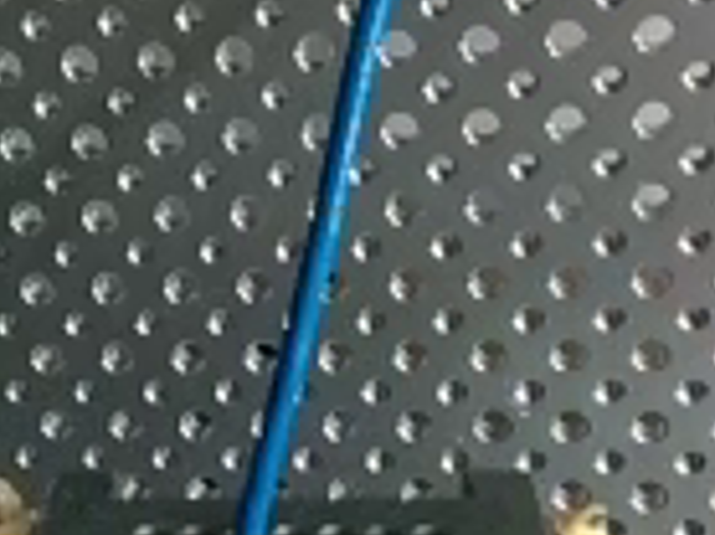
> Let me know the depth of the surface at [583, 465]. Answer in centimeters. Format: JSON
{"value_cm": 40.6}
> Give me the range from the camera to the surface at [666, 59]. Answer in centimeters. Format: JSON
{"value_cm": 36.9}
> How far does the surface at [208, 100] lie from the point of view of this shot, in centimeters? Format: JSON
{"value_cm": 38.8}
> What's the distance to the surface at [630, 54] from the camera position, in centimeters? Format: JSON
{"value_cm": 37.0}
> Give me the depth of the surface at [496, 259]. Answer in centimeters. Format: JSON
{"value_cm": 39.1}
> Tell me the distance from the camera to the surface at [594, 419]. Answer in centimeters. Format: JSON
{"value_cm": 40.1}
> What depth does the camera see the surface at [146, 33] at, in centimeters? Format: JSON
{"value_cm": 38.4}
